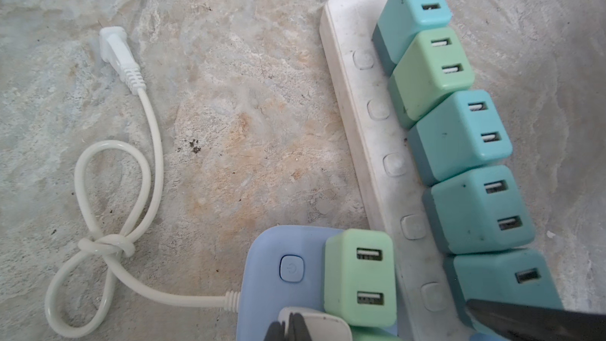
* **left or right the mint green plug at 360,288:** Right.
* **gap fingertips the white charger block at 329,331:** 2 cm.
* **TCP to the mint green plug at 360,288 along tool axis:** 2 cm.
